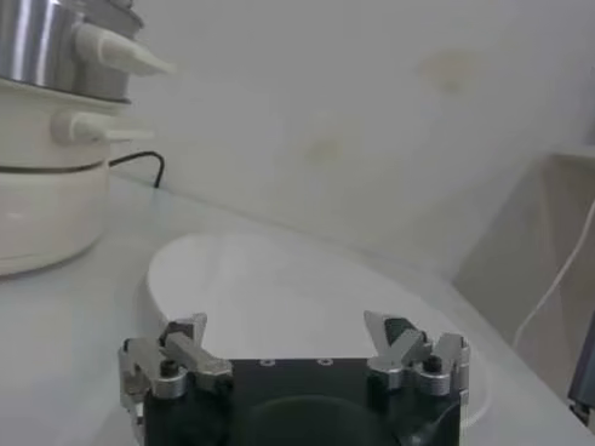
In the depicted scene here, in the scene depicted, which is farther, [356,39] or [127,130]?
[356,39]

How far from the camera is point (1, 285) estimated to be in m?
0.286

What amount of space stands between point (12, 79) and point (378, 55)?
20.96 inches

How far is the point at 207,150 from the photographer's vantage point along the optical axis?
0.663m

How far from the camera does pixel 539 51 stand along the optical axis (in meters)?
0.652

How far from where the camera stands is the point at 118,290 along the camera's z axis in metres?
0.333

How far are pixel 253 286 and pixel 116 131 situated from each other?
0.204m

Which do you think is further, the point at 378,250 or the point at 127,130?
the point at 378,250

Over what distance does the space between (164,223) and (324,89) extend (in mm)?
333

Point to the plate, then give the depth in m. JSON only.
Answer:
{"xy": [278, 285], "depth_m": 0.440}

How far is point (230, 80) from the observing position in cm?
64.2

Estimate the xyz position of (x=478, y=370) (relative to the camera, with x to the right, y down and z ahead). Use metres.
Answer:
(0.156, 0.128, 0.355)

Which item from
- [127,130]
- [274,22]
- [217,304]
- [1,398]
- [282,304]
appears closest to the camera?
[1,398]

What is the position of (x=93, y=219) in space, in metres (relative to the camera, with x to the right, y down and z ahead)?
(-0.193, -0.003, 0.364)

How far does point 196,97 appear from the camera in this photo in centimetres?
64.4

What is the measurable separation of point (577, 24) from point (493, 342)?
510 millimetres

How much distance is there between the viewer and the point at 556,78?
66.1cm

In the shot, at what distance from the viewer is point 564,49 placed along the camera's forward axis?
0.652 meters
